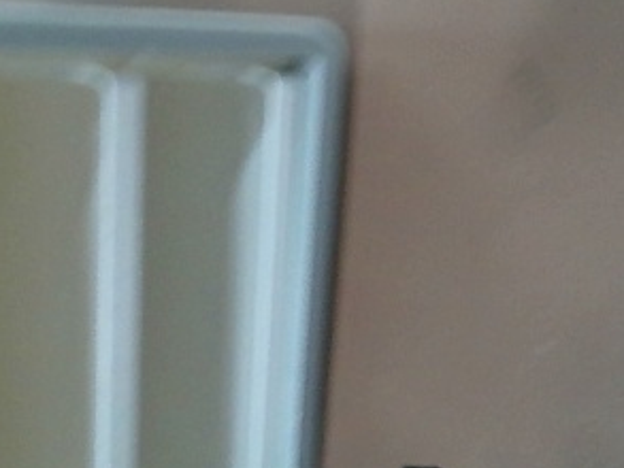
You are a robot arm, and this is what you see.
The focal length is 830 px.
How far away does the spot at (388,409) sit from the point where this was shot? (in centimetres) Use a full sentence. Measured from the camera, the spot at (388,409) is 31.0 cm away.
Estimate depth: the spot at (618,400). (in centimetres) Use a full sentence. From the lens, the spot at (618,400) is about 24.1 cm away.
Is the spot at (103,420) or is the spot at (222,428) the farther one from the camera? Use a full sentence. Between the spot at (103,420) and the spot at (222,428), the greater distance from the camera belongs to the spot at (222,428).
How far back from the lens is the spot at (365,73)? (in centimetres) Use a full sentence. Judging by eye, the spot at (365,73) is 30.3 cm from the camera.
Let me know the depth of the spot at (337,154). (in centimetres) Use a full sentence. Measured from the camera, the spot at (337,154) is 31.8 cm away.
does the spot at (258,207) sit further than 70 cm away from the lens
Reply YES or NO. NO.
What's the distance between the spot at (222,428) and the spot at (103,420)? (in centimetres) Use a full sentence. In the real scene, the spot at (222,428) and the spot at (103,420) are separated by 8.6 cm, point to point.
